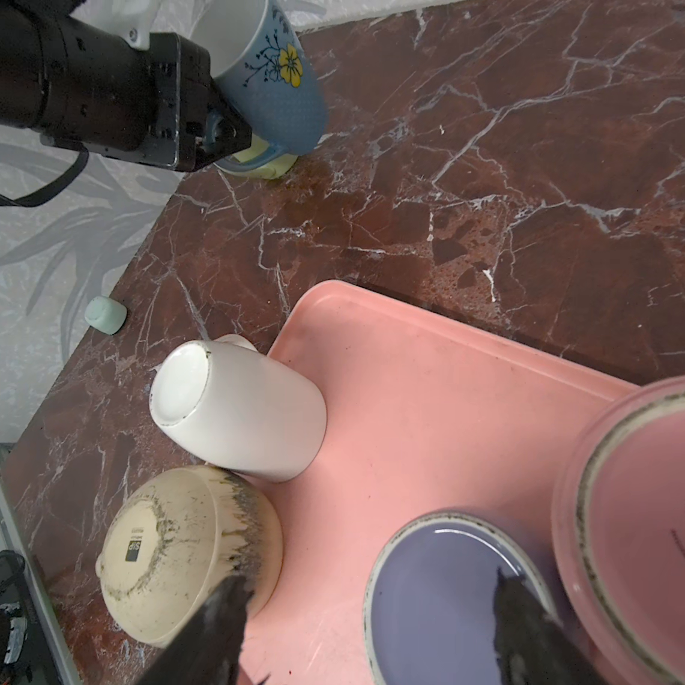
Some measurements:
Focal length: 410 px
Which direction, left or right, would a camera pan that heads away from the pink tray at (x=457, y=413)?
left
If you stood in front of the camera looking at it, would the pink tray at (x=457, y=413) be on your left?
yes
